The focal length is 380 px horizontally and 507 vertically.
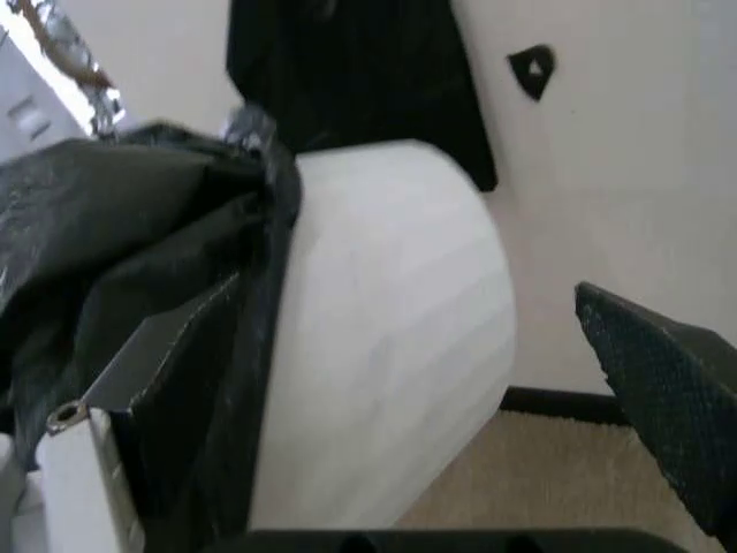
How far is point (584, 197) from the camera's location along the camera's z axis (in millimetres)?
450

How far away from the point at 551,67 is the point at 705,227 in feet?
0.724

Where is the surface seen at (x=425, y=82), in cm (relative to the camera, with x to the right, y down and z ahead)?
(7.1, -16.7, 42.6)

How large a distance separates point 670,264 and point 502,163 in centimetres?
22.1

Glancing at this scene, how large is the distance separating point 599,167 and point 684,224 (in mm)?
105

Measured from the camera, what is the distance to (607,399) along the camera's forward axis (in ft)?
2.013

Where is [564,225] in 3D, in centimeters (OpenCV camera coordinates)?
(26.2, -5.1, 48.2)

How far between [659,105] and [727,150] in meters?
0.073

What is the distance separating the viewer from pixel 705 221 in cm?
40.5

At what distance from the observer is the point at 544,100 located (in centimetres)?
41.2

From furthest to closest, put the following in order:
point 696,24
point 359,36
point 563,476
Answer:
point 563,476, point 359,36, point 696,24

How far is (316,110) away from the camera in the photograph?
506 millimetres

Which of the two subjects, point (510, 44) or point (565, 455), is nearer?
point (510, 44)

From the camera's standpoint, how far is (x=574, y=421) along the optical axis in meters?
0.669

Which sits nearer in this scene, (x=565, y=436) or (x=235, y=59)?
(x=235, y=59)

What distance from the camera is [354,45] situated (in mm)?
438

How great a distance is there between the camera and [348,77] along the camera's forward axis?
0.463 meters
